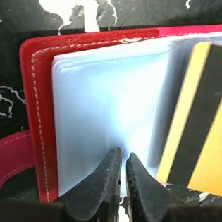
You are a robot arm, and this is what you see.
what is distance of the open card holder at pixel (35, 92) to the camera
11.1 centimetres

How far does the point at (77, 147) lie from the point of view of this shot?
13.4 centimetres

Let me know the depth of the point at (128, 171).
13.4 centimetres

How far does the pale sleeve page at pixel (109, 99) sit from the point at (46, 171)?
4.7 centimetres

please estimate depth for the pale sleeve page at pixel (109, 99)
12.7 centimetres

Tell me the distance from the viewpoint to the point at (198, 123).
12.8 centimetres

